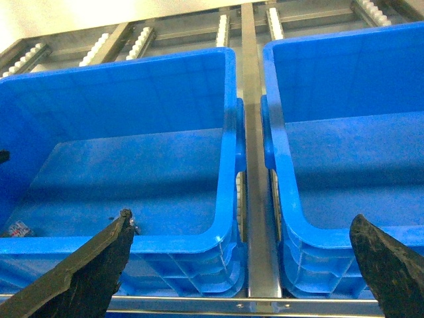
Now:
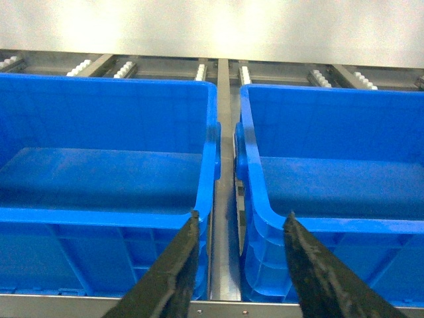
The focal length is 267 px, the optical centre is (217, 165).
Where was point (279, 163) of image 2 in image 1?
[319, 127]
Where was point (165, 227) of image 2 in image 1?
[182, 251]
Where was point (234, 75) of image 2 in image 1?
[261, 20]
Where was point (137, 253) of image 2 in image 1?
[162, 267]
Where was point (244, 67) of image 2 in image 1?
[271, 10]
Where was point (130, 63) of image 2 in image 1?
[147, 29]
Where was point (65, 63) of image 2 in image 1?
[85, 41]
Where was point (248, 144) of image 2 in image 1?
[274, 129]
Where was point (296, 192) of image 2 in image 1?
[341, 161]
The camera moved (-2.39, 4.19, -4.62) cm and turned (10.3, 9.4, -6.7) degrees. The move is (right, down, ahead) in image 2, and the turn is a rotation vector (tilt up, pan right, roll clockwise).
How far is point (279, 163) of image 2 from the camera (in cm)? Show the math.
Same point in image 1: (319, 127)
Lens distortion: small
With the camera's turn undone = (319, 127) rotated by (-10.3, -9.4, 6.7) degrees = (272, 185)
Parallax in y = 185 - 163 = 22 px
Pixels from centre = 185 - 165 = 20 px
Depth = (focal length · move down - pixels from centre · move ahead) / parallax = (267 · 4.19 - 20 · (-4.62)) / 22 = (1118.73 - (-92.4)) / 22 = 1211.13 / 22 = 55.1 cm
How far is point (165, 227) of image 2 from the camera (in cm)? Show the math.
Same point in image 1: (182, 251)
Lens distortion: small
With the camera's turn undone = (182, 251) rotated by (-10.3, -9.4, 6.7) degrees = (117, 305)
Parallax in y = 305 - 227 = 78 px
Pixels from centre = 305 - 165 = 140 px
Depth = (focal length · move down - pixels from centre · move ahead) / parallax = (267 · 4.19 - 140 · (-4.62)) / 78 = (1118.73 - (-646.8)) / 78 = 1765.53 / 78 = 22.6 cm
